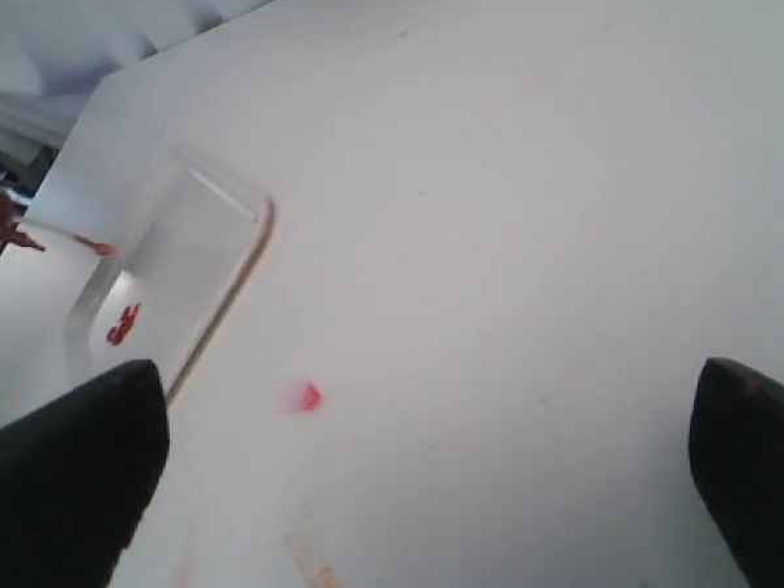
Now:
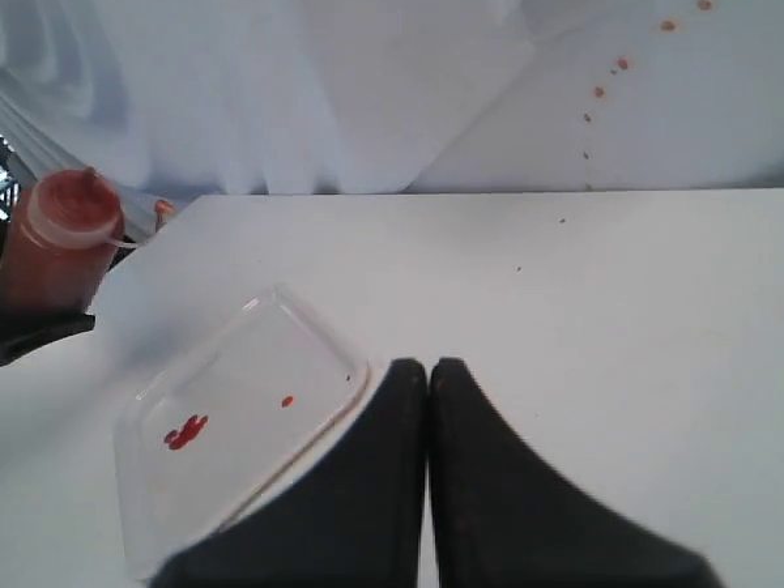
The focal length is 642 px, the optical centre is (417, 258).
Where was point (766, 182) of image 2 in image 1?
out of view
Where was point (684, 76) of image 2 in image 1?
out of view
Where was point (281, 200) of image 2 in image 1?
[173, 56]
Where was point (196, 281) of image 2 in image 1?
[112, 170]
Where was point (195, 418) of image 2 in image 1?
[129, 309]
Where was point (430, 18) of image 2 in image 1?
out of view
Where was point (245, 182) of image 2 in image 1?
[134, 48]
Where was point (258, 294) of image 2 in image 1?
[163, 163]
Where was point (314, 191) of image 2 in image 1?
[197, 30]
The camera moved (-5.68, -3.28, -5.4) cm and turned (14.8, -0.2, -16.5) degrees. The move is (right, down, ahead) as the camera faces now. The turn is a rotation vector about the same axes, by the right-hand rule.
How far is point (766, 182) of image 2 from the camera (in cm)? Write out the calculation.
Same point in image 1: out of view, so can't triangulate
Estimated depth ~ 39.4 cm
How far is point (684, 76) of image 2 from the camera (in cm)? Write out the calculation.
Same point in image 1: out of view, so can't triangulate
Estimated depth ~ 37.7 cm
